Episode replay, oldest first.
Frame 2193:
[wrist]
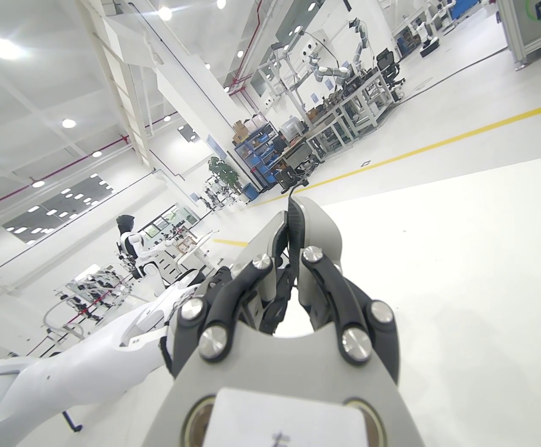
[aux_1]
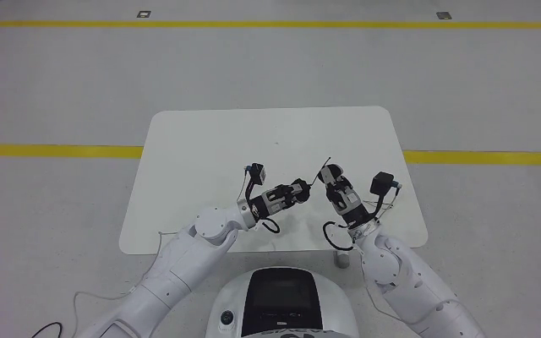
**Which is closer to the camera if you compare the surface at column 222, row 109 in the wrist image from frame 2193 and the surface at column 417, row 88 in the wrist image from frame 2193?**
the surface at column 417, row 88 in the wrist image from frame 2193

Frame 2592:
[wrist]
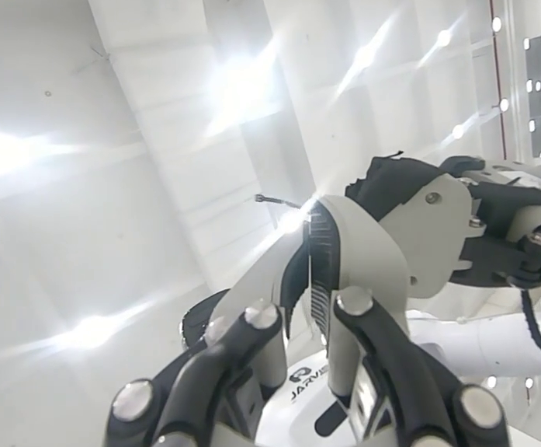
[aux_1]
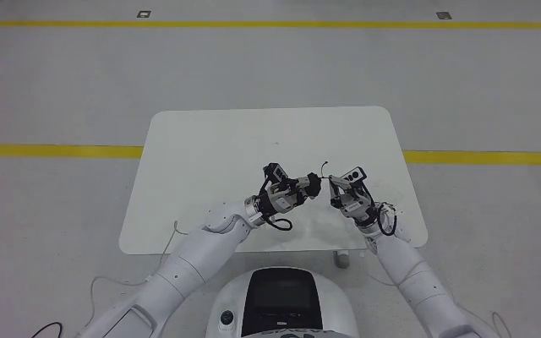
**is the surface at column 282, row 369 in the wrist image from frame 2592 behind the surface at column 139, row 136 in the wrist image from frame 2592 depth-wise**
no

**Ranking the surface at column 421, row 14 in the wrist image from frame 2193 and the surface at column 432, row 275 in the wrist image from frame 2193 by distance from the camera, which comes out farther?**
the surface at column 421, row 14 in the wrist image from frame 2193

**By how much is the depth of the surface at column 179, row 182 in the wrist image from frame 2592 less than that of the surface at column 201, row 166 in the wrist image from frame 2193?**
13.3 ft

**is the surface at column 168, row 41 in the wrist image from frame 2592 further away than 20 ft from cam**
no

